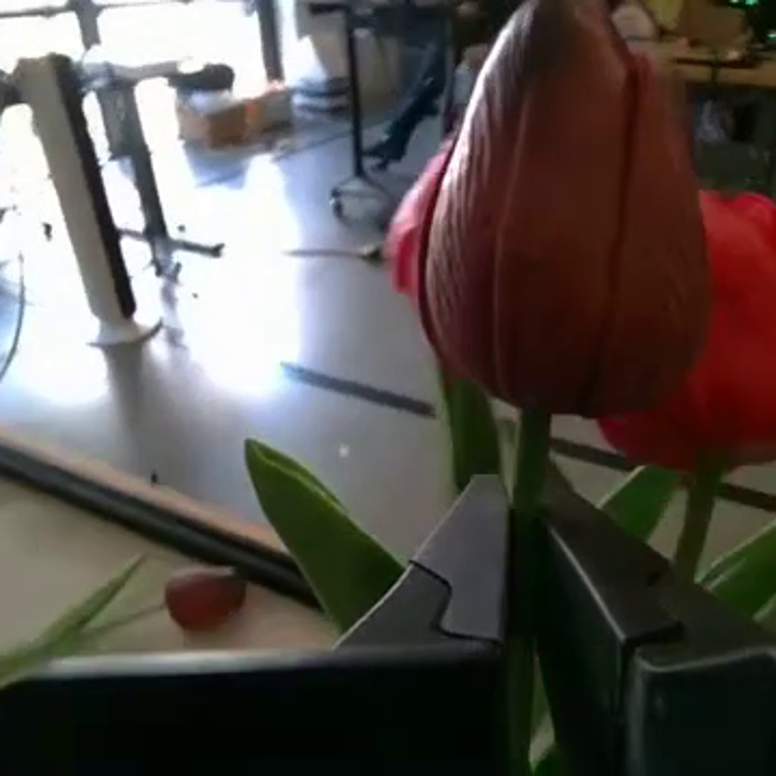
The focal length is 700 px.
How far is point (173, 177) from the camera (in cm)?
410.8
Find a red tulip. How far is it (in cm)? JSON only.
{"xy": [550, 255], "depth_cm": 8.3}
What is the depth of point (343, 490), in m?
1.82
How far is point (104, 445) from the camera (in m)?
1.97
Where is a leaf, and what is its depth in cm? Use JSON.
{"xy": [61, 636], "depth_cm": 40.6}
